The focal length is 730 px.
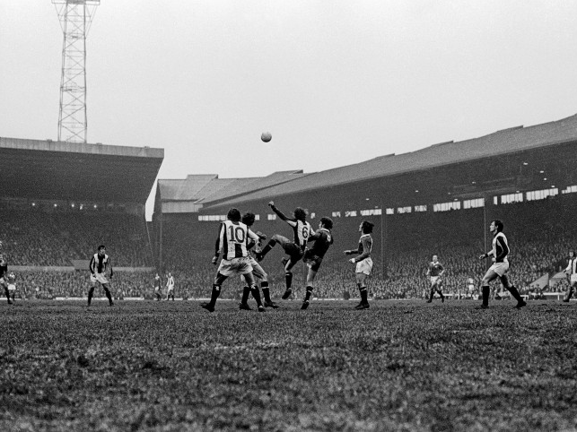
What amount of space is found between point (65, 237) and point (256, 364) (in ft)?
195

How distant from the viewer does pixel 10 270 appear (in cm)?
5681

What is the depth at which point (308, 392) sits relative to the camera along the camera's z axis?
475cm

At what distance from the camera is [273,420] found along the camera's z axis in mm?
3974

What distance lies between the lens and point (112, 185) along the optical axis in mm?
63685

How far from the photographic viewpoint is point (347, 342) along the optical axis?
7440mm

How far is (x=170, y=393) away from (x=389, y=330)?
4.59m

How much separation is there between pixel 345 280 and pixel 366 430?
1797 inches

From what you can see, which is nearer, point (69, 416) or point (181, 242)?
point (69, 416)

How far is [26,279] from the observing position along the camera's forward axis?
51376 mm

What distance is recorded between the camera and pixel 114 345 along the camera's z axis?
25.1 ft

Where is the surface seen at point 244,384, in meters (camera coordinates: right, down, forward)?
(-0.31, 1.19, 5.15)

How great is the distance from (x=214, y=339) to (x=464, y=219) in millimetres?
48153

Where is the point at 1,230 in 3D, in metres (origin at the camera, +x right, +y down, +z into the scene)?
(-23.84, 1.23, 60.58)

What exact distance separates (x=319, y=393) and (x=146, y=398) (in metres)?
1.12

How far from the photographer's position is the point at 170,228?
73686 millimetres

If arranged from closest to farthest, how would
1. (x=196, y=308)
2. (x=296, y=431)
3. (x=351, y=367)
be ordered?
(x=296, y=431) < (x=351, y=367) < (x=196, y=308)

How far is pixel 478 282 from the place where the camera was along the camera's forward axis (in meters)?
41.3

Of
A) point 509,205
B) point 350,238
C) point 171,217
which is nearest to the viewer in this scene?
point 509,205

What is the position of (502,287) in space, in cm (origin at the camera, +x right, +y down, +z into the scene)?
(1141, 381, 3870)

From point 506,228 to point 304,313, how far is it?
40.0 metres

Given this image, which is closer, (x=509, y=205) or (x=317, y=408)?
(x=317, y=408)

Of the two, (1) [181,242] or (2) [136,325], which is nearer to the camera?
(2) [136,325]
